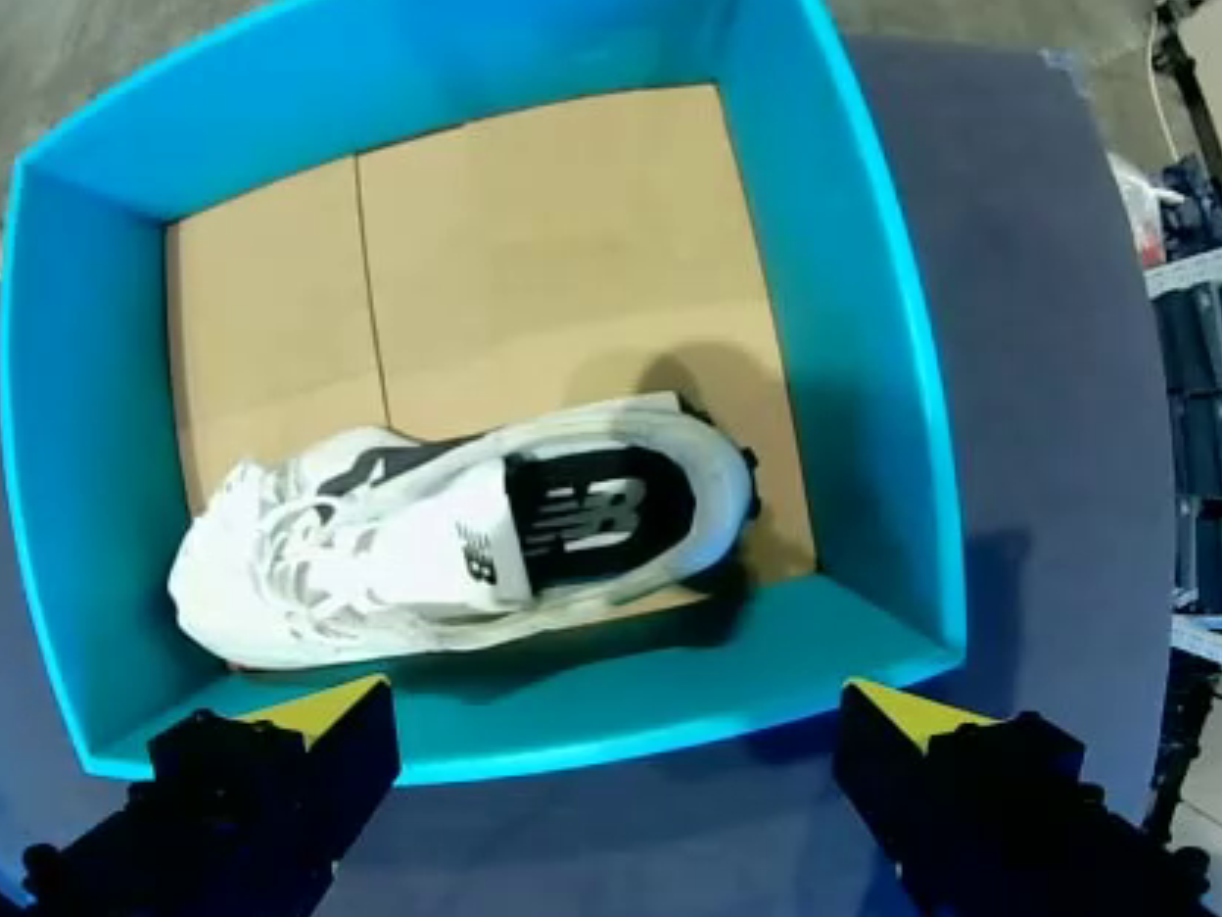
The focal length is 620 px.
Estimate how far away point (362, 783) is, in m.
0.091
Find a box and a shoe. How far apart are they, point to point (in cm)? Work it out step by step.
Box: pixel (536, 19), depth ≈ 22.6 cm
Shoe: pixel (374, 548), depth ≈ 22.9 cm
Difference in the image plane ≈ 24.2 cm
Depth difference = 22.9 - 22.6 = 0.3 cm
Distance = sqrt(difference in the image plane^2 + depth difference^2) = sqrt(24.2^2 + 0.3^2) = 24.2 cm
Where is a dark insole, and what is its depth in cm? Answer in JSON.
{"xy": [594, 512], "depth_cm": 27.2}
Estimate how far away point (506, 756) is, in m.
0.183
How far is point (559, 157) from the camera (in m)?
0.310
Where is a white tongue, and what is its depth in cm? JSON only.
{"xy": [445, 556], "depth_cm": 22.2}
